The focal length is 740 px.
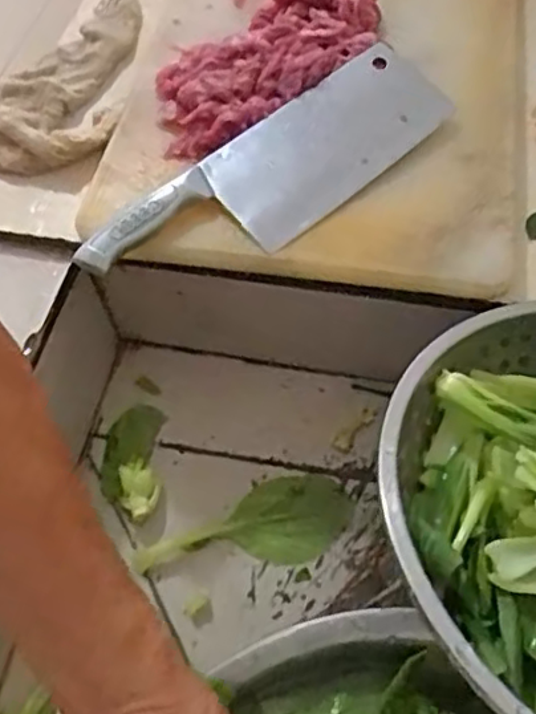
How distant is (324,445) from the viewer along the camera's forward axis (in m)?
0.595

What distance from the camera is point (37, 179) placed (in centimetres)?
57.8

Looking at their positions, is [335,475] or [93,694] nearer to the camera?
[93,694]

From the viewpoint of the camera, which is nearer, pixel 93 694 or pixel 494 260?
pixel 93 694

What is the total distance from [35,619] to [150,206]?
0.273 m

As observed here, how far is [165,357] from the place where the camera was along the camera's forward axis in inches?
25.48

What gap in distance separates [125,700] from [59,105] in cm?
44.9

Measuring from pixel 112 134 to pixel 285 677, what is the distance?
15.75 inches

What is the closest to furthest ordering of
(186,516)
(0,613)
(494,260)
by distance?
(0,613)
(494,260)
(186,516)

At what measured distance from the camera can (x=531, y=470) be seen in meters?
0.399

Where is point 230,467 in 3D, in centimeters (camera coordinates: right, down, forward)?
(-3.0, 8.7, 59.9)

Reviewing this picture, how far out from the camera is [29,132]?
1.836ft

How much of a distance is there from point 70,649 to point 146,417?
0.296 m

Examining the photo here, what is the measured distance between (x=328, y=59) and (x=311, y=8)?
0.072 meters

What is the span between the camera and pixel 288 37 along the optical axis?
0.569 meters

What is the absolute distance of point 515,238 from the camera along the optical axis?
50.4 centimetres

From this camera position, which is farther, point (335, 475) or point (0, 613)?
point (335, 475)

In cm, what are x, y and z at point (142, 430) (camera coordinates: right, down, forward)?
(-10.4, 6.0, 63.1)

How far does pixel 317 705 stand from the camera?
44.0 cm

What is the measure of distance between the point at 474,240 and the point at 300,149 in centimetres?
14.0

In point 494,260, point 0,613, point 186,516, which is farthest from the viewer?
point 186,516

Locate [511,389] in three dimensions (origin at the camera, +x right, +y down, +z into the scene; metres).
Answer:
(0.151, 0.020, 0.458)

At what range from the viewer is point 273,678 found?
452mm
